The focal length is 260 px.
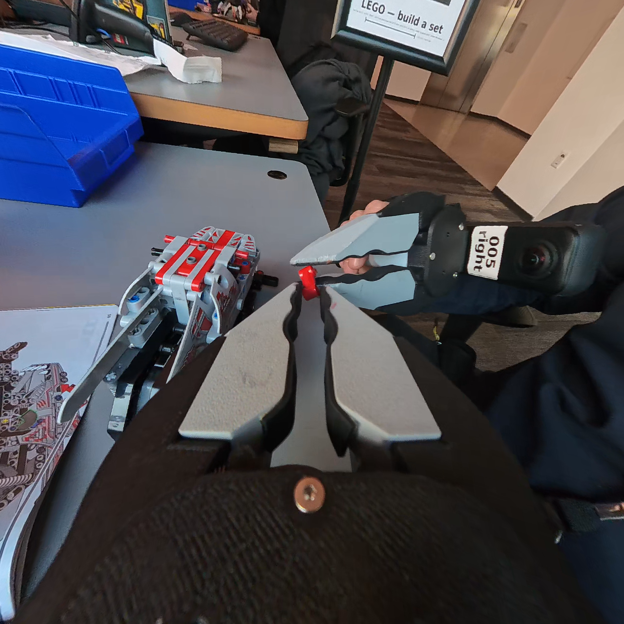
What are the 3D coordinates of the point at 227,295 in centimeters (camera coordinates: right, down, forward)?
(-5.1, -1.0, 15.7)

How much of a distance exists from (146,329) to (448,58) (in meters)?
0.73

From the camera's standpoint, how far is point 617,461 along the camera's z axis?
0.559 feet

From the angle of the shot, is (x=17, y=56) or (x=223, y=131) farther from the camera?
(x=223, y=131)

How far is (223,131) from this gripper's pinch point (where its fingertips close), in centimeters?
49.9

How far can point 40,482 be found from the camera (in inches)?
5.50

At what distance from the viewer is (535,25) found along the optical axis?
4350 millimetres

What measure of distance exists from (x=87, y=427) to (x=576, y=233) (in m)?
0.32

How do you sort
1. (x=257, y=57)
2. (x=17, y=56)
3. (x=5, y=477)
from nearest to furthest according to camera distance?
(x=5, y=477) < (x=17, y=56) < (x=257, y=57)

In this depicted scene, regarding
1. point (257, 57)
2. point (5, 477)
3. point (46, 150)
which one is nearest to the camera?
point (5, 477)

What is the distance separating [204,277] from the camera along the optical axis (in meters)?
0.15

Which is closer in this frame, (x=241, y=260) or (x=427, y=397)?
(x=427, y=397)

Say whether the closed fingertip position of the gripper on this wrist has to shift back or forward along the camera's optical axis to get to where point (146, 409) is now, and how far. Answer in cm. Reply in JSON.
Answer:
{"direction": "back", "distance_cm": 8.3}

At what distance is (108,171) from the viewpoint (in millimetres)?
352

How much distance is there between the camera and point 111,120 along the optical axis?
399 millimetres

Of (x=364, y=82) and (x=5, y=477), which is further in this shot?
(x=364, y=82)

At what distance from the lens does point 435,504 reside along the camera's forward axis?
0.159 feet

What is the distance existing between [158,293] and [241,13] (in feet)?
9.60

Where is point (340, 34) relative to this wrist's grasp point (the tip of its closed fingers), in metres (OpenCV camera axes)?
(0.055, -0.522, 0.355)

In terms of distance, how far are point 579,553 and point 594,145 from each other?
111.78 inches

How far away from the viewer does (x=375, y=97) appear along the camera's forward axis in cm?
60.4

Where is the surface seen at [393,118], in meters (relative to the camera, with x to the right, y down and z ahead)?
(1.246, -2.961, 4.005)

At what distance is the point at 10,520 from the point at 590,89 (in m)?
3.29

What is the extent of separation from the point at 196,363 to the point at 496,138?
5.89 metres

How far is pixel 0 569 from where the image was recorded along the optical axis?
0.12m

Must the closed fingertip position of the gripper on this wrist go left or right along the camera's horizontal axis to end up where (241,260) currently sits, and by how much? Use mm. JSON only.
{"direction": "left", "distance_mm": 52}

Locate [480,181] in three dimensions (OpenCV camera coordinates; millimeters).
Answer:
(1819, -1411, 2832)
